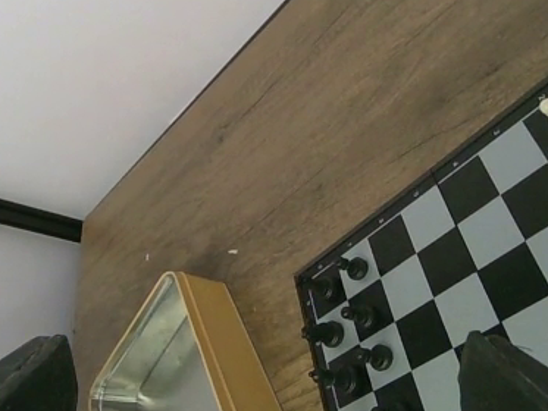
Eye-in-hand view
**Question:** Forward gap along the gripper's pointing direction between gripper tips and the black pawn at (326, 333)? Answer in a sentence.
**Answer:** Looking down the gripper's axis, the fingertips are behind the black pawn at (326, 333) by 228 millimetres.

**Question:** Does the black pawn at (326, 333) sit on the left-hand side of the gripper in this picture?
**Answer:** No

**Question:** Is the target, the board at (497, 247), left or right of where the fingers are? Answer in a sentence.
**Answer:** Measured against the claw, the board at (497, 247) lies right.

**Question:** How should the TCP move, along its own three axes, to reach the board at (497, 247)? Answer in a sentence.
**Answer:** The hand-frame displacement from the fingertips to the board at (497, 247) is 129 millimetres right, 103 millimetres down and 197 millimetres forward.

